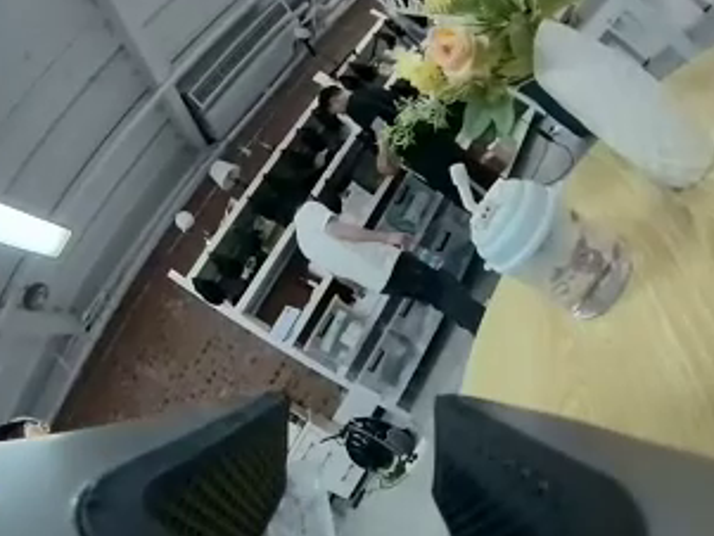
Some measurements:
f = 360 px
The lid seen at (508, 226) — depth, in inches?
The depth is 11.9 in.
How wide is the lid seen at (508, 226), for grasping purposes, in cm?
It's about 6.3 cm across.
